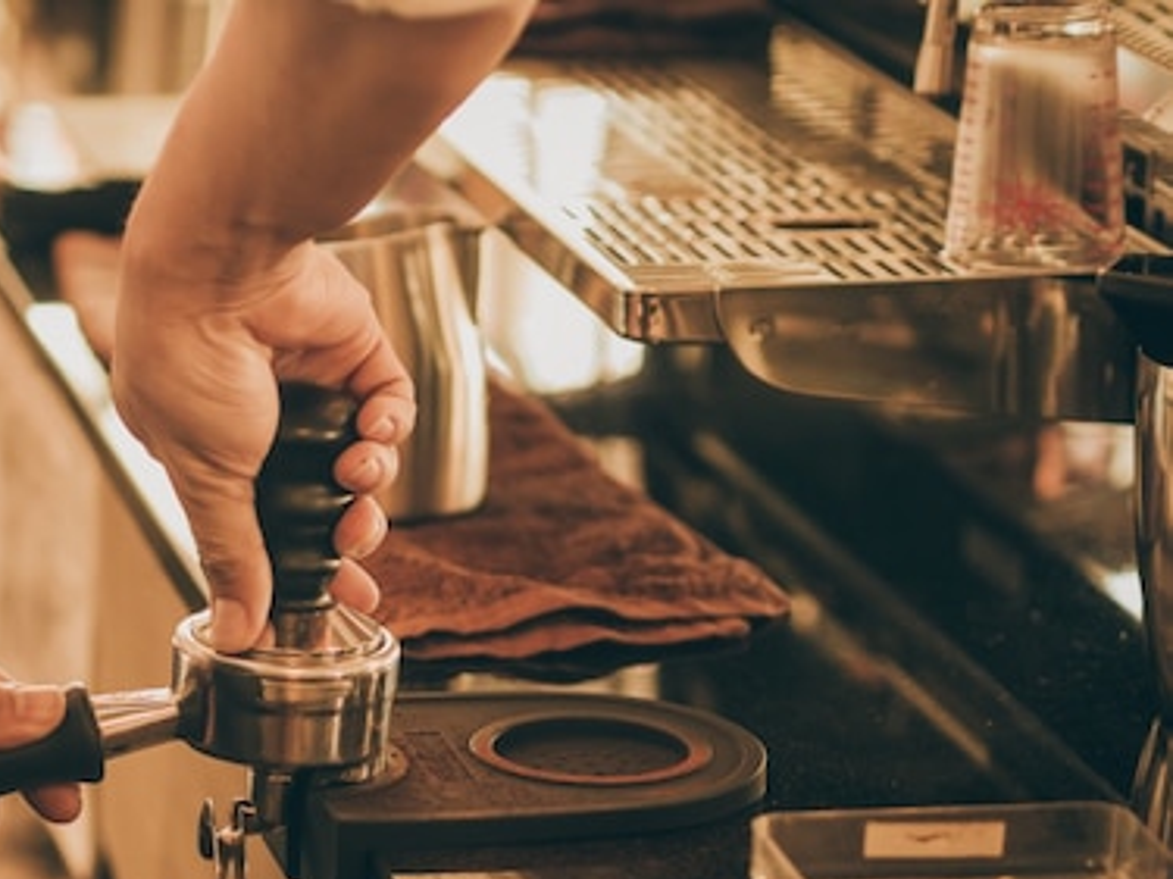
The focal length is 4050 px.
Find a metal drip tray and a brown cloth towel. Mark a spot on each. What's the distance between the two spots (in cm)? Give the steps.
Metal drip tray: pixel (777, 229), depth ≈ 156.2 cm
Brown cloth towel: pixel (523, 545), depth ≈ 158.1 cm
Offset across the image ≈ 15.5 cm
Depth offset = 158.1 − 156.2 = 1.9 cm
Straight-line distance = √(offset across the image² + depth offset²) = √(15.5² + 1.9²) = 15.6 cm
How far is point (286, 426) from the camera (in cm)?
126.0
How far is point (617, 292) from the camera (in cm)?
147.6
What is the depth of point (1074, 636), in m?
1.50
